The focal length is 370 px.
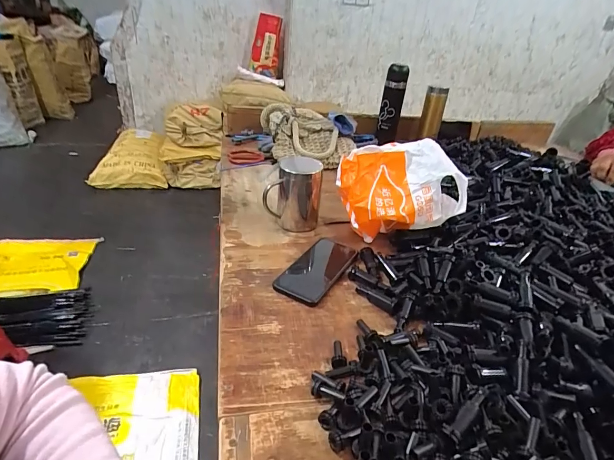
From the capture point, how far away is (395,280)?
56.2 centimetres

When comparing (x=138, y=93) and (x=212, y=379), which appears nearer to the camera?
(x=212, y=379)

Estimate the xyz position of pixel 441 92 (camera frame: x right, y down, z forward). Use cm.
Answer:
(38.5, -39.4, 106.2)

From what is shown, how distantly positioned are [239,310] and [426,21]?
2595 millimetres

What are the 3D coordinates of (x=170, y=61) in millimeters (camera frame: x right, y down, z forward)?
(-881, -1085, 2391)

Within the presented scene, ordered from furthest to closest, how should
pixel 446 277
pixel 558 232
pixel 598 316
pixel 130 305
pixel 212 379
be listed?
pixel 130 305, pixel 212 379, pixel 558 232, pixel 446 277, pixel 598 316

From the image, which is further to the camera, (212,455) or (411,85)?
(411,85)

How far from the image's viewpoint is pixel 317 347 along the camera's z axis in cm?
45.8

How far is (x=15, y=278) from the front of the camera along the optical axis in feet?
4.97

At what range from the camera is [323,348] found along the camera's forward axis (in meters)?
0.46

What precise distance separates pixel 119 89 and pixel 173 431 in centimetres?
214.4

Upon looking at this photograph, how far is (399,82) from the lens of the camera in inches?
40.86

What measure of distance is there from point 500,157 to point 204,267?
4.217 ft

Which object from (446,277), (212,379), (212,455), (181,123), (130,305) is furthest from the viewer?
(181,123)

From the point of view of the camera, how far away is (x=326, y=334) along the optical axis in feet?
1.57

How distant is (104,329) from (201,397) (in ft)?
1.57

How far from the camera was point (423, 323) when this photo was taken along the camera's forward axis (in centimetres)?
48.9

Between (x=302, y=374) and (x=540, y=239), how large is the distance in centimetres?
43.5

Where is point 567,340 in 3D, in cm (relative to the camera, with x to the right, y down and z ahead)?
(30.1, 12.7, 42.8)

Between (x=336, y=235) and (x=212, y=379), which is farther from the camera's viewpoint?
(x=212, y=379)

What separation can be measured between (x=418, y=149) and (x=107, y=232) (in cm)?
178.5

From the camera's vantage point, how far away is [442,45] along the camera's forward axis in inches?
95.84

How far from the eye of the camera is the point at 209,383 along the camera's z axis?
3.950 ft
